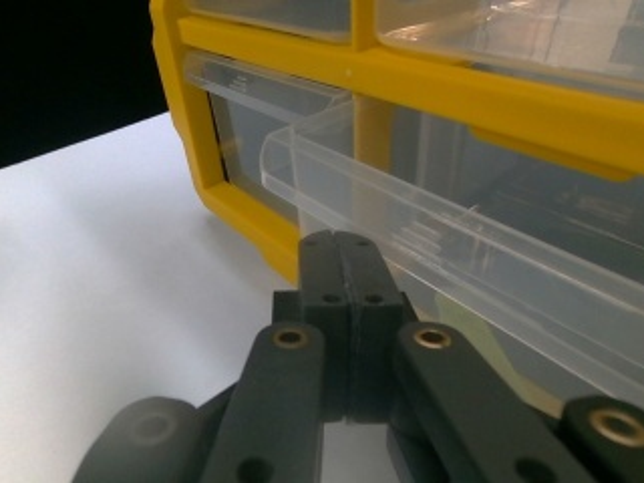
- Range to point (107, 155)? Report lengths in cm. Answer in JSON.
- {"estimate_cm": 36.5}
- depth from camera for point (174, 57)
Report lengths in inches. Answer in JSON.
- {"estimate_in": 8.5}
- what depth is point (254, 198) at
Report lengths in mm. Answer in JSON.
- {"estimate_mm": 249}
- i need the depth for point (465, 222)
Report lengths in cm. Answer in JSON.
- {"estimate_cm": 7.8}
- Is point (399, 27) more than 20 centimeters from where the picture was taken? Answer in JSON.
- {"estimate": false}
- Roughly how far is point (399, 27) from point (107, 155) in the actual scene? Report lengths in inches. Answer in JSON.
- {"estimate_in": 12.3}
